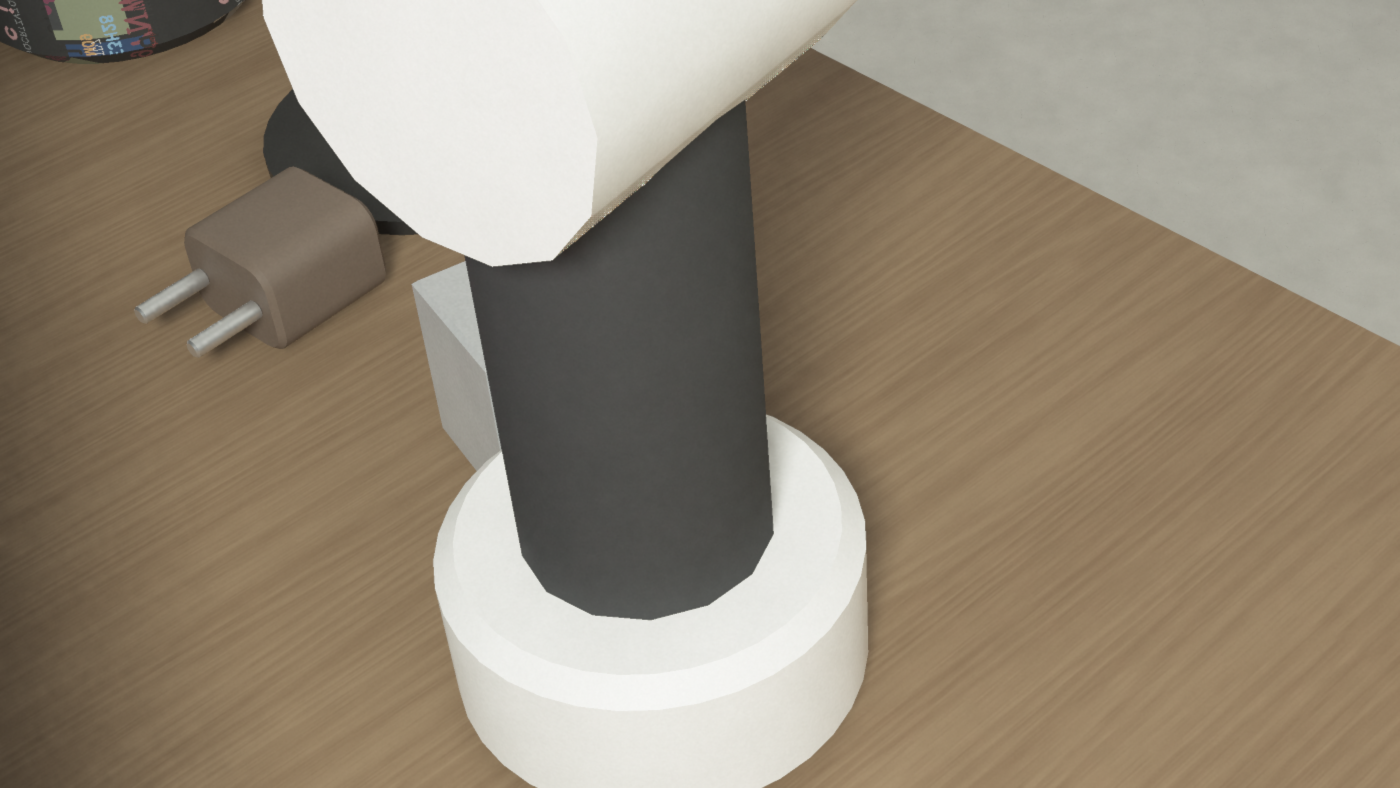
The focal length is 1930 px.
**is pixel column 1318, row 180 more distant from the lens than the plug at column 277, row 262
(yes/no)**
yes

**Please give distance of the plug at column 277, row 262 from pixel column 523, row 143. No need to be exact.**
Best guess: 19 cm.

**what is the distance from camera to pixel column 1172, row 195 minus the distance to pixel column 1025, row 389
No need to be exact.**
157 cm behind.

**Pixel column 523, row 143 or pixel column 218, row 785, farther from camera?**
That would be pixel column 218, row 785.

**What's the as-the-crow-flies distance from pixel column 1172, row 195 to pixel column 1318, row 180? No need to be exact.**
That's roughly 15 cm.

